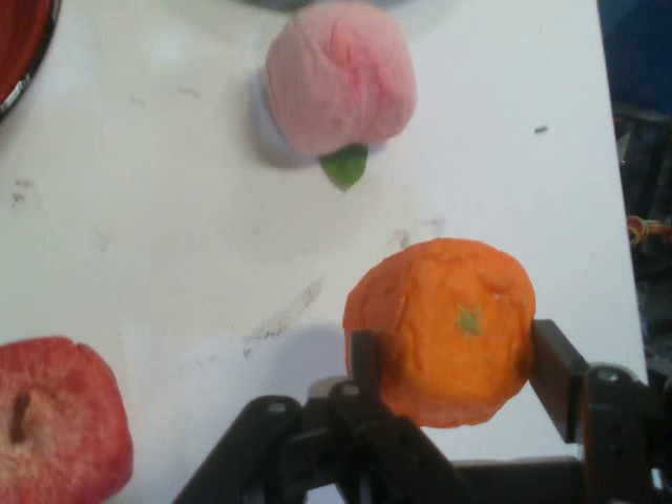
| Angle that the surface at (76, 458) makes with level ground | 16° |
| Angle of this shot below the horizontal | 70° |
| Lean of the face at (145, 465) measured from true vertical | 90° |
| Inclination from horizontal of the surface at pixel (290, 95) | 64° |
